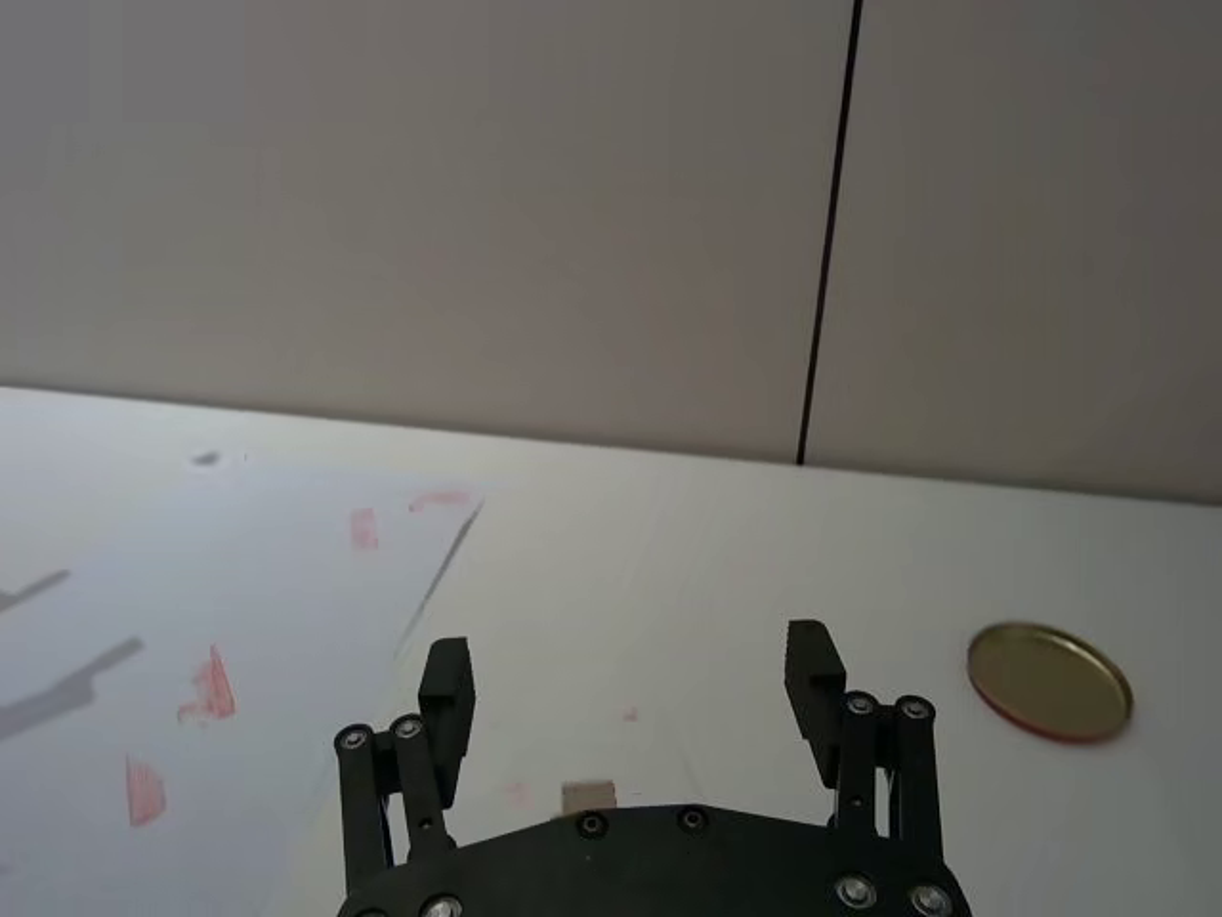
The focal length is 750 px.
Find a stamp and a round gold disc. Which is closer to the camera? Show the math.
Stamp: at (587, 791), depth ≈ 29.5 cm
Round gold disc: at (1047, 681), depth ≈ 33.5 cm
Depths: 29.5 < 33.5
Closer to the camera: stamp
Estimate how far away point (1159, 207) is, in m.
0.37
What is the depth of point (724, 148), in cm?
40.1
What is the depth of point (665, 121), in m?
0.40
